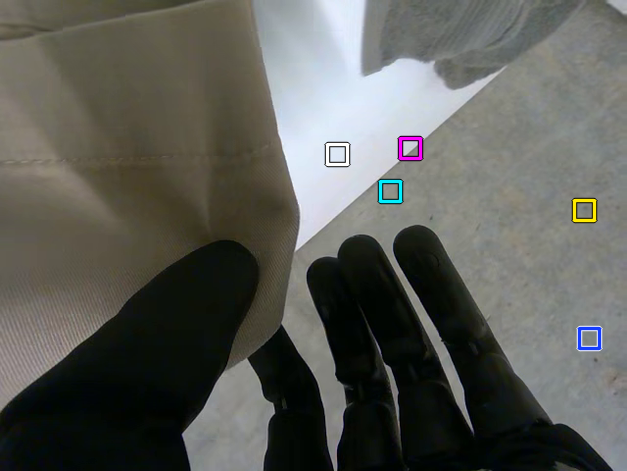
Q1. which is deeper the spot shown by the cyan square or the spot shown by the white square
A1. the spot shown by the cyan square

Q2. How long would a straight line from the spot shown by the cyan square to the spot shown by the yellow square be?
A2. about 261 mm

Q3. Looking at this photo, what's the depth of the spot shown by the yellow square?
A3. about 509 mm

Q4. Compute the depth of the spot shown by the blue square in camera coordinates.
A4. about 496 mm

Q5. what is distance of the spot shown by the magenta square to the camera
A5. about 586 mm

